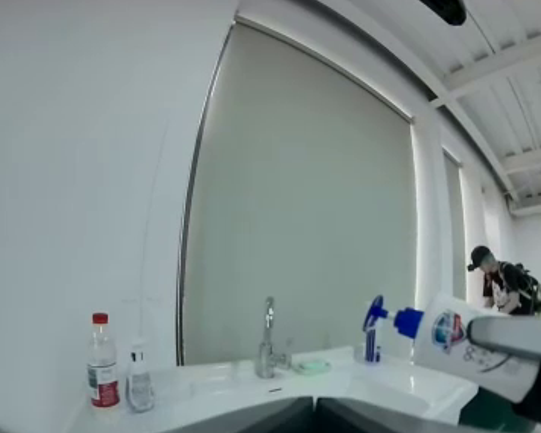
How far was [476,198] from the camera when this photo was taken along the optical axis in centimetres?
198.5

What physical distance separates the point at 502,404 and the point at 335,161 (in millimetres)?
1548

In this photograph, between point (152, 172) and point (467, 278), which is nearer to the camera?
point (152, 172)

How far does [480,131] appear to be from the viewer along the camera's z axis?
6.297ft

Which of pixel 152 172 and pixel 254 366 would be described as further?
pixel 152 172

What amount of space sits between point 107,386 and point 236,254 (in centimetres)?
62.5

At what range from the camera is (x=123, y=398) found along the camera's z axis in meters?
0.364

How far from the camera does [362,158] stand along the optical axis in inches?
53.26

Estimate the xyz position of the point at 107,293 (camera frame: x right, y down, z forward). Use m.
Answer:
(-0.459, 0.184, 0.556)

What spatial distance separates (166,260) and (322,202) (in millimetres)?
772

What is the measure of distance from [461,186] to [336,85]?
1781 millimetres

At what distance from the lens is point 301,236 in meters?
1.042

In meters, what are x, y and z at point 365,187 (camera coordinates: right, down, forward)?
(0.547, -0.188, 1.303)

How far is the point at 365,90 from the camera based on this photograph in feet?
5.142

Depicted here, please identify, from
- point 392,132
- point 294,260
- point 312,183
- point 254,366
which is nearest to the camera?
point 254,366

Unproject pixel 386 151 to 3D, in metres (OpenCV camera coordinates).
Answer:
(0.774, -0.485, 1.492)

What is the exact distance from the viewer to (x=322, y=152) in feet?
3.995

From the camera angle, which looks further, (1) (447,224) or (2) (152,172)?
(1) (447,224)

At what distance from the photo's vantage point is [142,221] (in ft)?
2.140

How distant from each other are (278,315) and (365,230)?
2.283 ft

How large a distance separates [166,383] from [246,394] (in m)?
0.222

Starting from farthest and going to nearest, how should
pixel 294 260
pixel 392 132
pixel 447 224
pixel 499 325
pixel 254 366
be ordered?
pixel 392 132 → pixel 447 224 → pixel 294 260 → pixel 254 366 → pixel 499 325

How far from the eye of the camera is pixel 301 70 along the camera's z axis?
1313 millimetres
